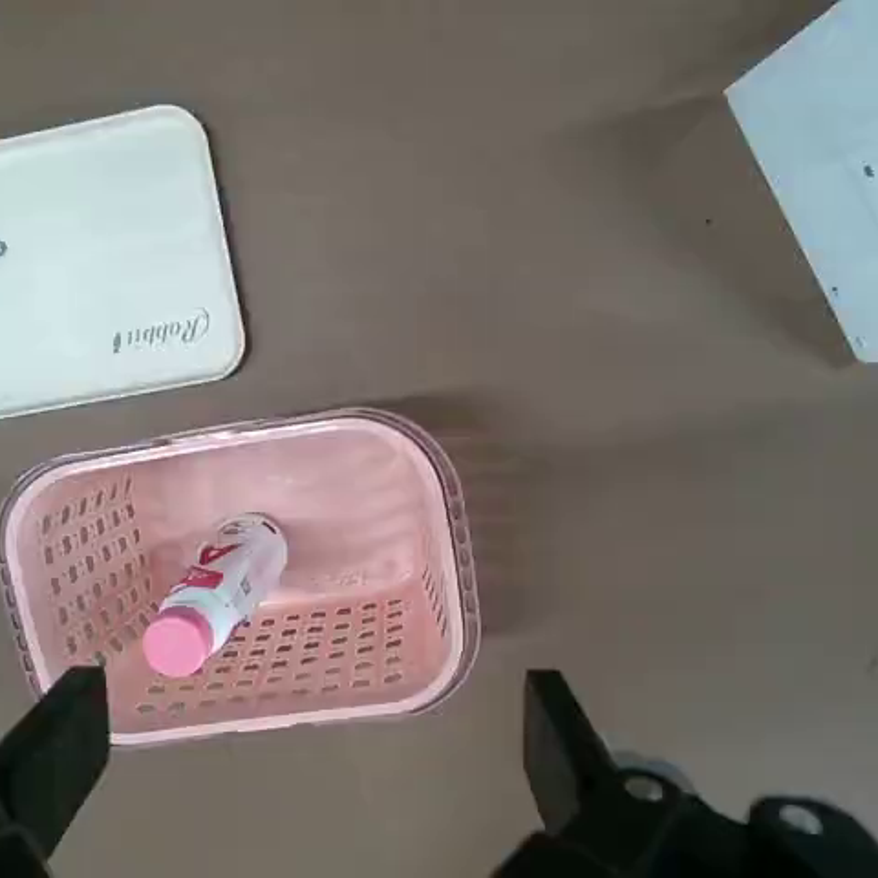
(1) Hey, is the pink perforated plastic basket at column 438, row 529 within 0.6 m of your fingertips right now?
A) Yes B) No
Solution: A)
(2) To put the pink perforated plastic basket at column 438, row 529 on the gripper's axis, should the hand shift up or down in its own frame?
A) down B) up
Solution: A)
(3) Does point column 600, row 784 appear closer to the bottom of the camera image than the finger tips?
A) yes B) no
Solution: A)
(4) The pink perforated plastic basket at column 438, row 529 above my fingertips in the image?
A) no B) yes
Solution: B)
